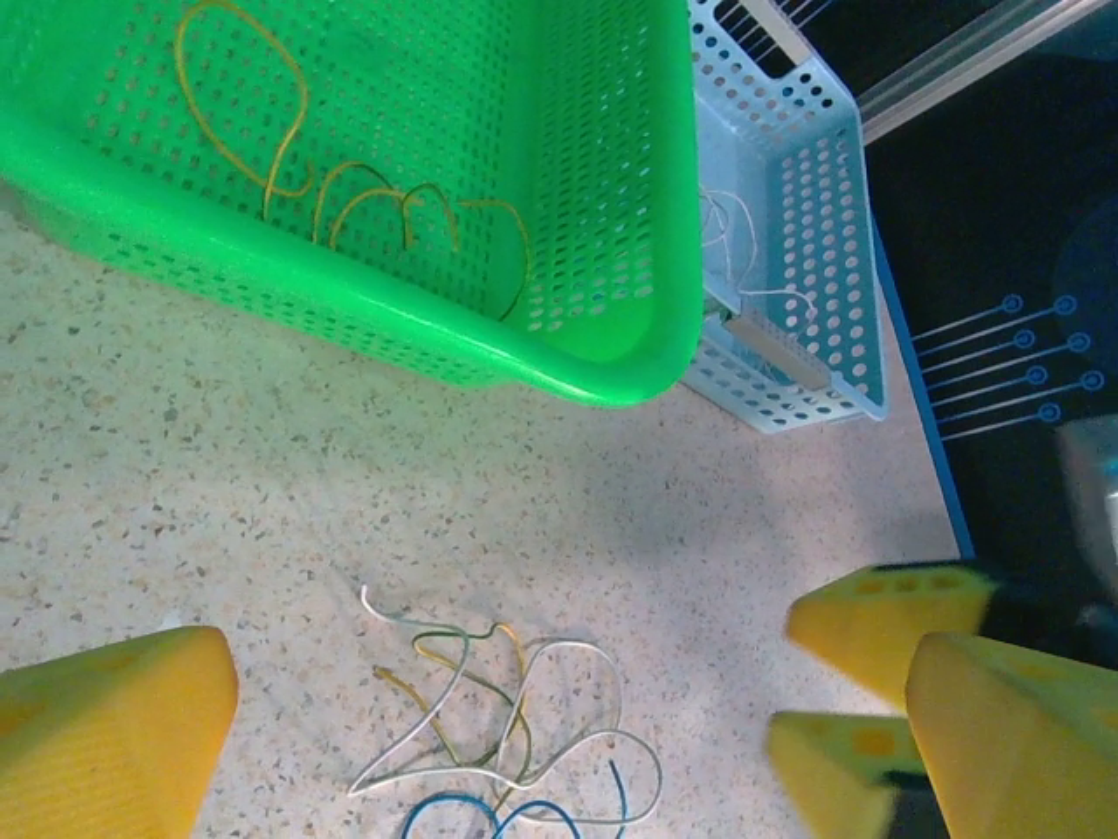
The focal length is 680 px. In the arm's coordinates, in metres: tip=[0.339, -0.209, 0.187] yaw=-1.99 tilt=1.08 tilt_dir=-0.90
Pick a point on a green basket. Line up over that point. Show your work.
Green basket: at (545, 105)
Spot straight below the gripper: (209, 694)
Error right in the picture ≈ 0.104 m
Error up in the picture ≈ 0.314 m
Picture right, in the arm's axes = (cos(yaw), sin(yaw)) = (cos(-1.99), sin(-1.99)) = (-0.407, -0.913)
Picture up, in the arm's axes = (-sin(yaw), cos(yaw)) = (0.913, -0.407)
Move = error right × picture right + error up × picture up = 0.104 × (-0.407, -0.913) + 0.314 × (0.913, -0.407) = (0.244, -0.223) m
Goal = tip + move = (0.339, -0.209) + (0.244, -0.223) = (0.583, -0.432) m
Distance to move = √(0.244² + (-0.223)²) = 0.331 m
Lined up to begin with (within 0.02 m)? 0.331 ≥ 0.02, so no
